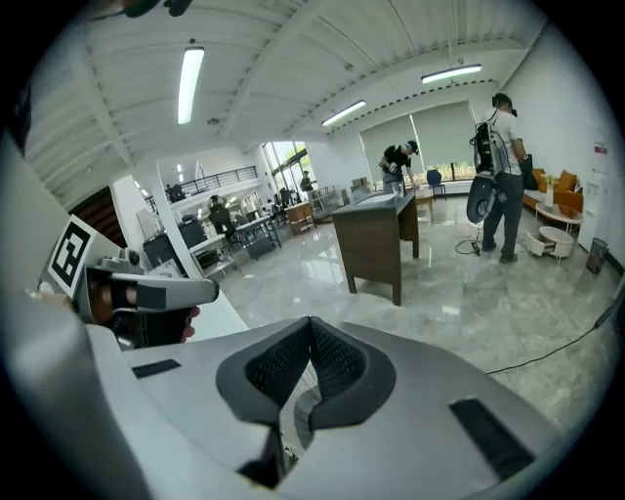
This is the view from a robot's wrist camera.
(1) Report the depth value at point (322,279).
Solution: Roughly 1.68m.
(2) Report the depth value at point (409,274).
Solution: Roughly 1.25m.
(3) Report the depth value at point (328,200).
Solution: Roughly 5.55m.
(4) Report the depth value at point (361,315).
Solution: Roughly 1.03m.
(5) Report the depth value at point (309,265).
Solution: Roughly 2.13m.
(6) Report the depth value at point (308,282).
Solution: Roughly 1.71m.
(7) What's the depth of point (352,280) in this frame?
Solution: Around 1.24m.
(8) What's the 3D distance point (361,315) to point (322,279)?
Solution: Approximately 0.71m.
